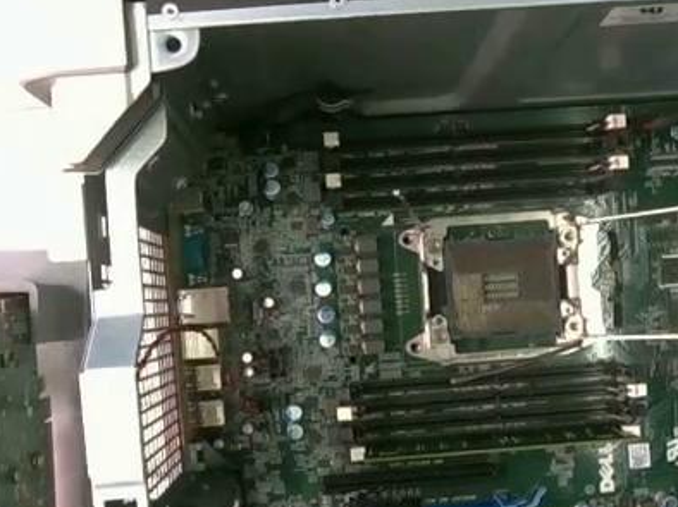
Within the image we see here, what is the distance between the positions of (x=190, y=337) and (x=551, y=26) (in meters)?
0.20

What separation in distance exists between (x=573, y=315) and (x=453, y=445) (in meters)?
0.09

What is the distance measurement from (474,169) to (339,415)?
14.3 cm

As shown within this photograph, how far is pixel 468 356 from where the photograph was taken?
1.136ft

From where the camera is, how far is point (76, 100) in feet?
0.69

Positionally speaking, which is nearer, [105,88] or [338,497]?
[105,88]

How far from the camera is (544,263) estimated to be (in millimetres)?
350

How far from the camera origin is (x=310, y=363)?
348 millimetres

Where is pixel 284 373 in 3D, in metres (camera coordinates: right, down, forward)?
(-0.028, 0.062, 0.345)

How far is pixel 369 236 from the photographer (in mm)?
349

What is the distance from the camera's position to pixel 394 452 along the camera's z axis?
33.3cm

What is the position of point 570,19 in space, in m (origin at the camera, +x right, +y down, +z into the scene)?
(0.081, -0.082, 0.245)

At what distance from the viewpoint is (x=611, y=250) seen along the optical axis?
353mm

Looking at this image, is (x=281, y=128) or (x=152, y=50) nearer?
(x=152, y=50)

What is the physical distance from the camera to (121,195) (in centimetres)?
21.9

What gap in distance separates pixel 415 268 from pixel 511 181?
0.220 ft

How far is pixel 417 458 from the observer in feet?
1.11

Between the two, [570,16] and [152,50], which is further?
[570,16]

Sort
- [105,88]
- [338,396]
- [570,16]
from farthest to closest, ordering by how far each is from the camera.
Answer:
[338,396] > [570,16] > [105,88]

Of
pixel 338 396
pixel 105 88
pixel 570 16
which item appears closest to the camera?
pixel 105 88

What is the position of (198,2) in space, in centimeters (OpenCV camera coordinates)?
(-4.1, -7.4, 20.9)

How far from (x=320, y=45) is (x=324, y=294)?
0.453 feet

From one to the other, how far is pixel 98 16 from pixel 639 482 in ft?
1.08
